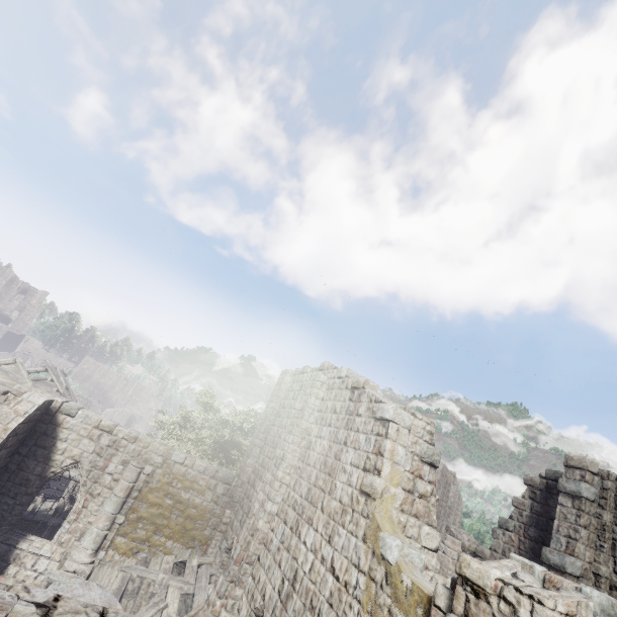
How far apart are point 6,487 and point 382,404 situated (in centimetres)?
1510

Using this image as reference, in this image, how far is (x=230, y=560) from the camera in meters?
11.2

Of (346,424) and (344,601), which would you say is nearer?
(344,601)

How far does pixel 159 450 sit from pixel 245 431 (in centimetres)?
962

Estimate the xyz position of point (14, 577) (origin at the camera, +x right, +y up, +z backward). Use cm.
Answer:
(-1113, -1029, -1217)

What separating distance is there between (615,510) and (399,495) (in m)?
9.21

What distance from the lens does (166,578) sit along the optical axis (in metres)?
12.6

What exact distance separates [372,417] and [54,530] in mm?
22329

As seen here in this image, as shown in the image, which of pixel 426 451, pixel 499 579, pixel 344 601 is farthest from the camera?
pixel 426 451

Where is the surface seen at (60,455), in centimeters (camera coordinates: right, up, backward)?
(-1043, -631, -1360)

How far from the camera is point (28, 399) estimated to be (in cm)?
1251

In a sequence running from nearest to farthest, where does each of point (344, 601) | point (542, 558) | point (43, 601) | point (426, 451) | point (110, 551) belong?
point (43, 601)
point (344, 601)
point (426, 451)
point (542, 558)
point (110, 551)

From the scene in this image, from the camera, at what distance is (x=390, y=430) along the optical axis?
335 inches

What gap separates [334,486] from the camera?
9.26 m

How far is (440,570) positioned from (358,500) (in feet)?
9.87

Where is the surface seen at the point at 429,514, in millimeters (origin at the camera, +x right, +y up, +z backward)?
(3263, -5615, -8559)

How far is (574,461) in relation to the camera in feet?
38.2

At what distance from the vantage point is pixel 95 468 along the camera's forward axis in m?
13.9

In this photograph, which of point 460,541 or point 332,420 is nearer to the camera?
point 332,420

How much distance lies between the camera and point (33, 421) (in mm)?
12857

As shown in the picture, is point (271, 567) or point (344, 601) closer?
point (344, 601)

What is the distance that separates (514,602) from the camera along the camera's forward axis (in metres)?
4.00

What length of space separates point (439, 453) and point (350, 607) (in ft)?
14.1
